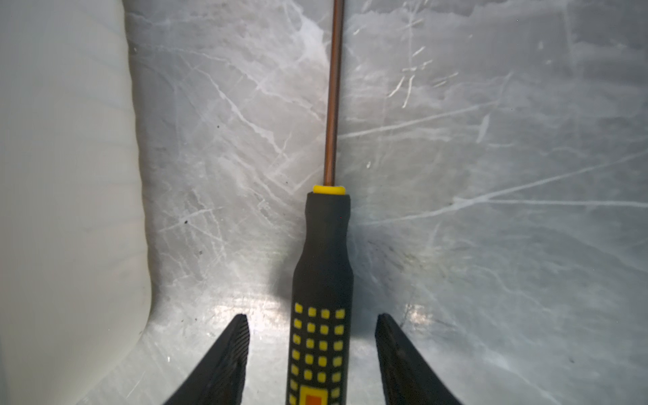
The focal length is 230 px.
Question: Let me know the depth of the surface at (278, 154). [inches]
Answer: 4.3 inches

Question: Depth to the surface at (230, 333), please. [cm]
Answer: 8.0 centimeters

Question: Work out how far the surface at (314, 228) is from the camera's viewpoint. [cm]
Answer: 9.1 centimeters

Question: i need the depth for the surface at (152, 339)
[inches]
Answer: 4.8 inches

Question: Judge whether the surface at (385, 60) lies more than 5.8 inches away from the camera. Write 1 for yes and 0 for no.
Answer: 0

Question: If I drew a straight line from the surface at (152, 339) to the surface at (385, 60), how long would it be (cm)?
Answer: 17.7 centimeters

